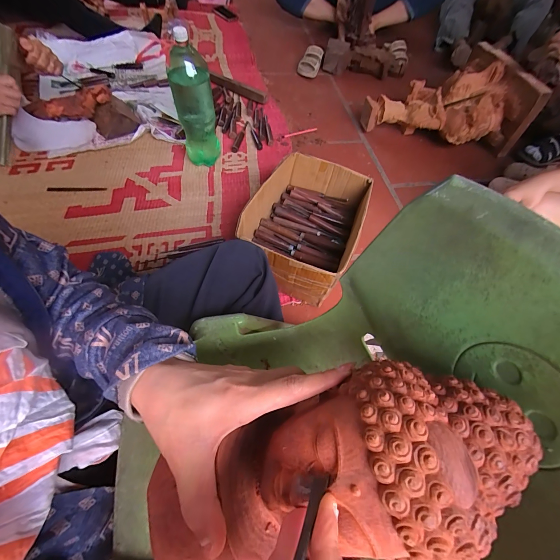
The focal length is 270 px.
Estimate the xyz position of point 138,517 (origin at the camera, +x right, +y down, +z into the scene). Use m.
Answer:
(-0.131, 0.220, 0.250)

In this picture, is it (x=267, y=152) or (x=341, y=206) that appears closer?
(x=341, y=206)

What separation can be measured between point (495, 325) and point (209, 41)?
156.1 cm

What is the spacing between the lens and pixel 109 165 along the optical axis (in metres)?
0.82

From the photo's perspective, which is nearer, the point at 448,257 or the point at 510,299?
the point at 510,299

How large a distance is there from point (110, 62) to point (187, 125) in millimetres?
691

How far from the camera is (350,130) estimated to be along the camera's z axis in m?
1.01

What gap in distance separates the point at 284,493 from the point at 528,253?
197 mm

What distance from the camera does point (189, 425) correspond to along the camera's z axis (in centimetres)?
17.8

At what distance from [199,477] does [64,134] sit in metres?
1.05

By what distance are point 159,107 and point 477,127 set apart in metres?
1.09

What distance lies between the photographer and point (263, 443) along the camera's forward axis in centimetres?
20.2

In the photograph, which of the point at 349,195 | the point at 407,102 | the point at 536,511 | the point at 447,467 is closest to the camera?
the point at 447,467

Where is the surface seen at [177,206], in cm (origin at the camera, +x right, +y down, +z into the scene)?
(-29.5, -21.2, 77.6)

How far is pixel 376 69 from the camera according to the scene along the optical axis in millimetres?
1189

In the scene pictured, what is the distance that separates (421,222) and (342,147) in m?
0.90

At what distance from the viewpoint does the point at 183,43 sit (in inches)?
22.90

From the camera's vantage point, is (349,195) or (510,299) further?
(349,195)

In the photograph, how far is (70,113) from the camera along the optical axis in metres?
0.82

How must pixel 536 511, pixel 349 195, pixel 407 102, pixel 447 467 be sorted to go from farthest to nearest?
1. pixel 407 102
2. pixel 349 195
3. pixel 536 511
4. pixel 447 467

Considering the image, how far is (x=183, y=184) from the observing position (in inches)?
31.83

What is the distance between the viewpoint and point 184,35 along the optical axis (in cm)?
57.7

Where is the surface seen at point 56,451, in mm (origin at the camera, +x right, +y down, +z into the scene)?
(-186, 143, 224)
